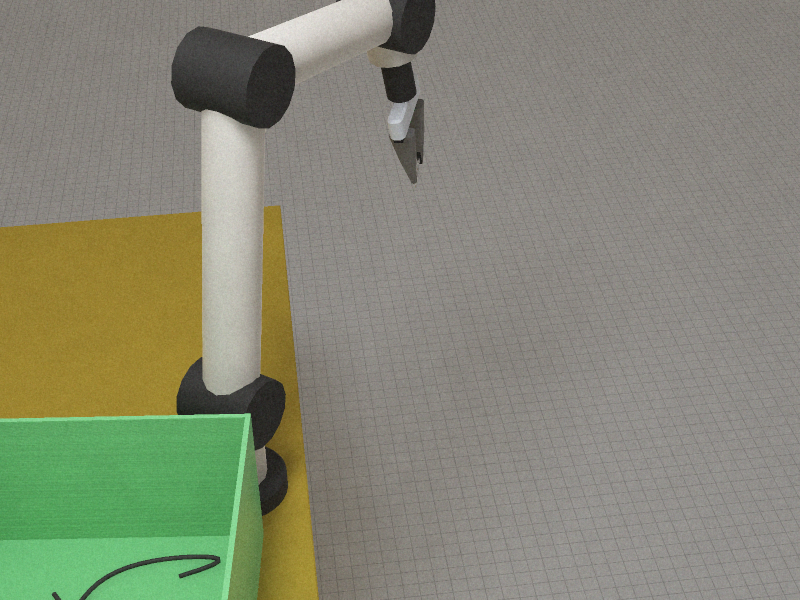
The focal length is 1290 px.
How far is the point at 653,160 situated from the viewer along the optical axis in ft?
13.692

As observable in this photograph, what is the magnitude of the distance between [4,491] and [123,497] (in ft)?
0.524

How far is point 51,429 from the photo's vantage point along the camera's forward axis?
168.6 centimetres

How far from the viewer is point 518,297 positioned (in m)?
3.568

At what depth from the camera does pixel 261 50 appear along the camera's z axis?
1512 mm

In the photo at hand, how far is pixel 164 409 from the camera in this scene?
2032 millimetres

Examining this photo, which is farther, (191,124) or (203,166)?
(191,124)

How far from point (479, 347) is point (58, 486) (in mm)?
1778

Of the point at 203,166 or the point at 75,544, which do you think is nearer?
the point at 203,166

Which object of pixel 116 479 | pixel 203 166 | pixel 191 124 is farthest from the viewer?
pixel 191 124

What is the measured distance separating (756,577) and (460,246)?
4.626 ft

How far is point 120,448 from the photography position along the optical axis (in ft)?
5.600

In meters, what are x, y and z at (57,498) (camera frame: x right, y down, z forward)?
(-0.466, 0.270, 1.759)

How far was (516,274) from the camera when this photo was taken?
3.659 meters

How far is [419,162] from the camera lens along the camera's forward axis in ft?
6.868

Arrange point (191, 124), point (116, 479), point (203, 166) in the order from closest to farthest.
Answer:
point (203, 166), point (116, 479), point (191, 124)

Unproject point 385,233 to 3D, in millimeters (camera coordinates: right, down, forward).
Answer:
(-43, -198, 3844)

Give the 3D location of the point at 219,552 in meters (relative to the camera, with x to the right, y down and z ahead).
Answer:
(-0.249, 0.348, 1.779)

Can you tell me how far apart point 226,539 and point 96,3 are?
3.950m

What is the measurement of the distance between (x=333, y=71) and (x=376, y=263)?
1.275 m

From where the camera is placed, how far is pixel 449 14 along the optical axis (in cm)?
514.6

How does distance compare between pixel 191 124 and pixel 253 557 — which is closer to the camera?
pixel 253 557

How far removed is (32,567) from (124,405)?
1.146 ft
